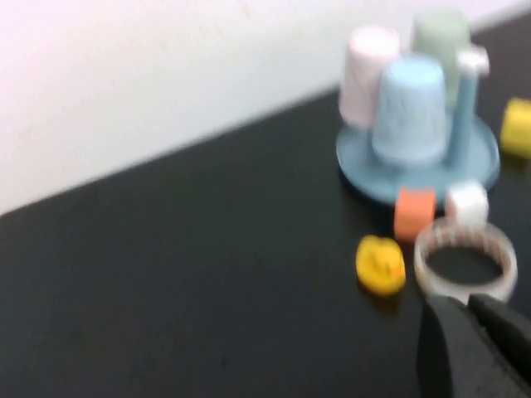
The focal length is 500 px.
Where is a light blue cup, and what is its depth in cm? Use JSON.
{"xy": [410, 136], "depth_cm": 52.1}
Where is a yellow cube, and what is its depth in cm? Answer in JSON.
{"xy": [515, 137], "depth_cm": 62.6}
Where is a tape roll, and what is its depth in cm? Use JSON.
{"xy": [445, 232], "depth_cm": 53.4}
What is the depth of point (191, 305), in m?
0.50
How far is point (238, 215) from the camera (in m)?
0.58
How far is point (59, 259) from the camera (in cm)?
55.4
